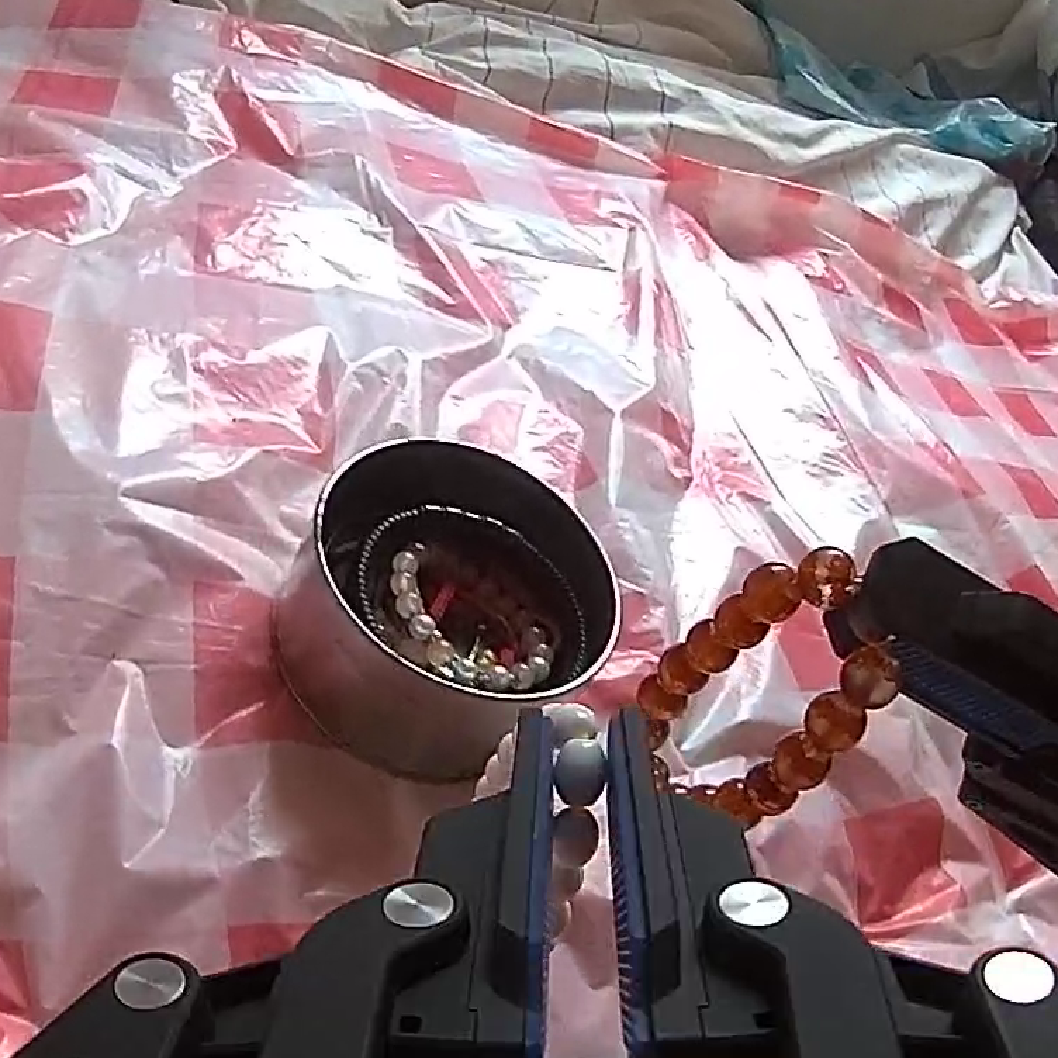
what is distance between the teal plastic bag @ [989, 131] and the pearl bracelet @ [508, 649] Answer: Looks like 1128 mm.
